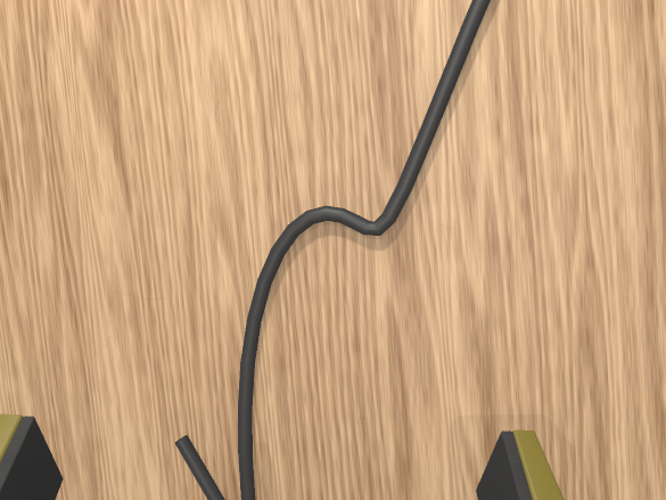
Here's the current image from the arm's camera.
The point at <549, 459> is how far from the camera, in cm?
About 21.7 cm

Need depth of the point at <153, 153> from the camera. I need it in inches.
About 9.3 in

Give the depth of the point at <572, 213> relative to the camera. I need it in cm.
About 20.6 cm

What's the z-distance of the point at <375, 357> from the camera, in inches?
About 8.9 in

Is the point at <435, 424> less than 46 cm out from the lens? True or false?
True

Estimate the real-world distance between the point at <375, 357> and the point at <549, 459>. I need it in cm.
About 7.6 cm

